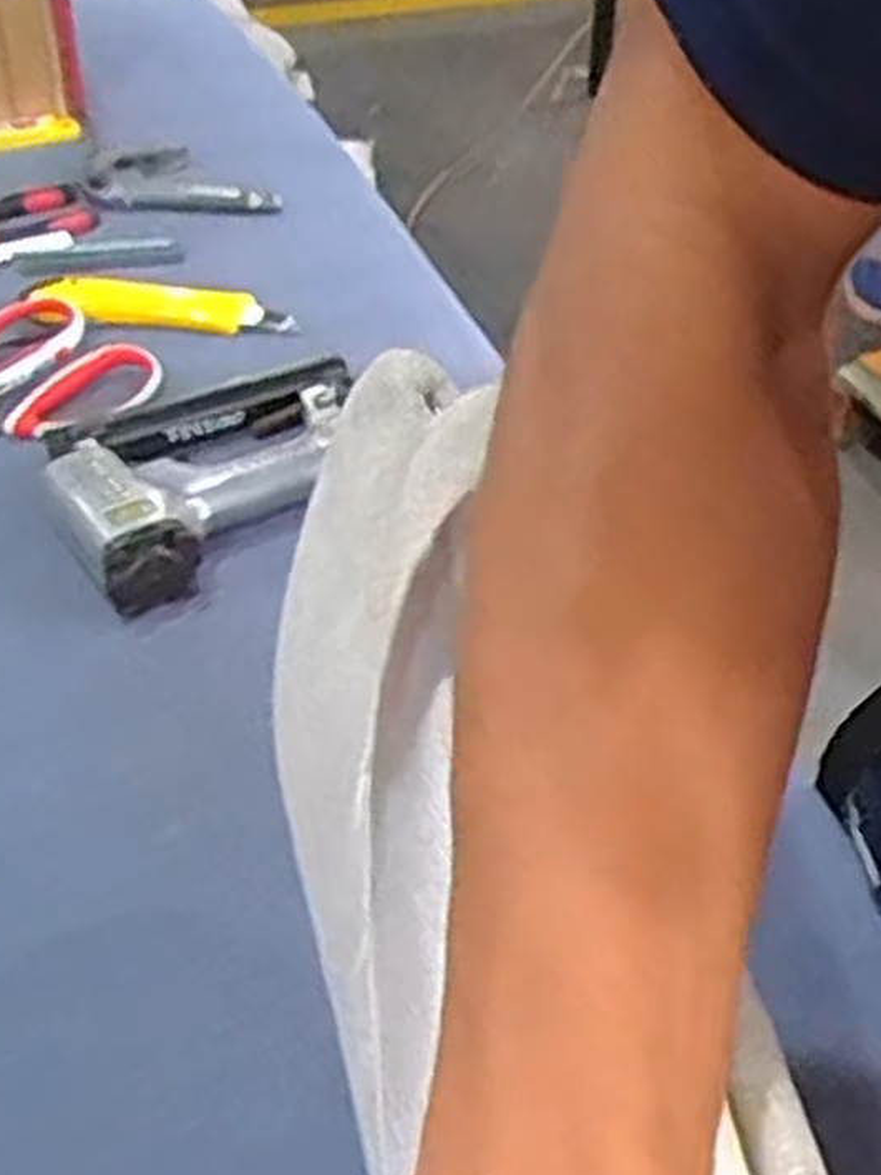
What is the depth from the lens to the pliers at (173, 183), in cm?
92.9
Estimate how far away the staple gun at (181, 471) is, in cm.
70.9
